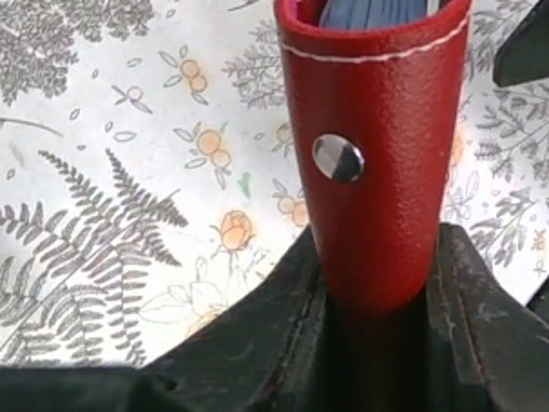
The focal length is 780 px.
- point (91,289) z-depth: 13.7in.
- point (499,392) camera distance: 2.8in.
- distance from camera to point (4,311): 13.0in.
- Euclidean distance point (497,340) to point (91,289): 11.0in.
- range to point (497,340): 3.4in.
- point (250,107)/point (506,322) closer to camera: Point (506,322).
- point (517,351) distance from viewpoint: 3.2in.
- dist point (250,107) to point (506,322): 12.4in.
